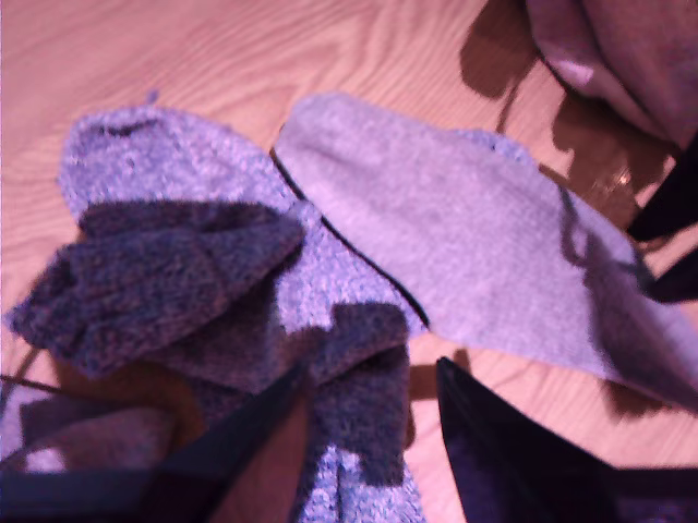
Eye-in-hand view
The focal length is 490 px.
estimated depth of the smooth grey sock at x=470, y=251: 22.2 cm
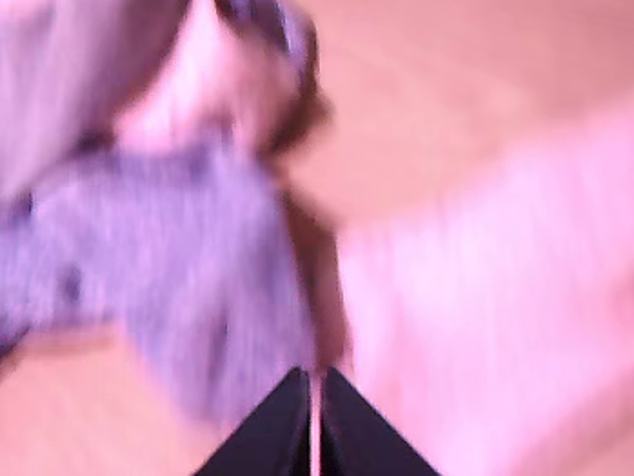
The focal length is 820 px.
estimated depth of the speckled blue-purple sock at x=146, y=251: 30.0 cm
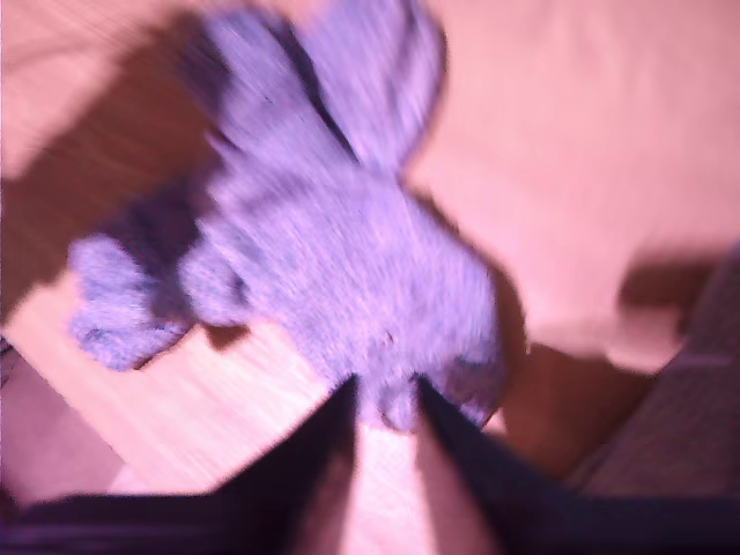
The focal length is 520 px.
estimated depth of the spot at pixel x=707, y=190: 20.1 cm
